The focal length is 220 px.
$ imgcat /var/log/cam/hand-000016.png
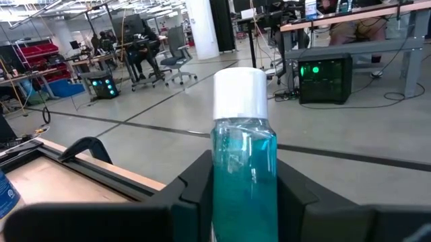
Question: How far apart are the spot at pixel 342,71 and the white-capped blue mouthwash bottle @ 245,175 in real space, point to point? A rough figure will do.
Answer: 2.5 m

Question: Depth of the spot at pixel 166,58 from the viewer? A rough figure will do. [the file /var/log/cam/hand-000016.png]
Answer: 4.4 m

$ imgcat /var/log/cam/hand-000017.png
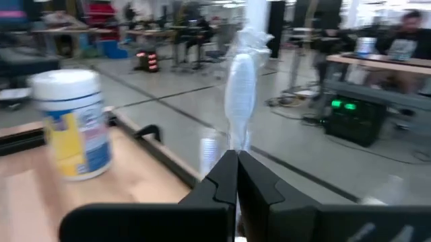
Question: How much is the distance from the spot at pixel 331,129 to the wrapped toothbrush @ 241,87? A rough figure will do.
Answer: 2.8 m

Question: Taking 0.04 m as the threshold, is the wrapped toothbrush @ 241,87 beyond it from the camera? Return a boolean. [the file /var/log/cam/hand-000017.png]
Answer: true

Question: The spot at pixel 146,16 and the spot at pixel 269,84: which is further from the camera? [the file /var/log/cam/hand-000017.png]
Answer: the spot at pixel 146,16

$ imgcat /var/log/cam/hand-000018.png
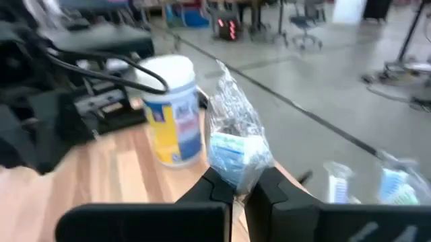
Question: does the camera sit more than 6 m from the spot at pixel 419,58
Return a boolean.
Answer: false

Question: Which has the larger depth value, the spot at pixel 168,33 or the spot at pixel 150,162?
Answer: the spot at pixel 168,33

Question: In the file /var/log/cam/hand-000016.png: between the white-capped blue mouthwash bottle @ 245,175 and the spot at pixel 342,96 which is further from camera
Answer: the spot at pixel 342,96

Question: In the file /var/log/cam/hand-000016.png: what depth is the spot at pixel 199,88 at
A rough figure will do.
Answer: 3.9 m

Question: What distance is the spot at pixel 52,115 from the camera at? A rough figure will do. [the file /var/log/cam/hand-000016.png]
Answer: 4.2 m

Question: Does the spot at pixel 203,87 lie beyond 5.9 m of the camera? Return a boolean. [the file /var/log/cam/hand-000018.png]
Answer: false

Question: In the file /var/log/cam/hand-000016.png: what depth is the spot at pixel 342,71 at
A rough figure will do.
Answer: 2.2 m

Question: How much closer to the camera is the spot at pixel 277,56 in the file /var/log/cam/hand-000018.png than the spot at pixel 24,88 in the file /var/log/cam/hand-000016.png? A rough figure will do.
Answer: 1.3 m

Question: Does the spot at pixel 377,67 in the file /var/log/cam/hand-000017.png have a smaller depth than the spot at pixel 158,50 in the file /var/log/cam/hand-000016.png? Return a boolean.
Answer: true

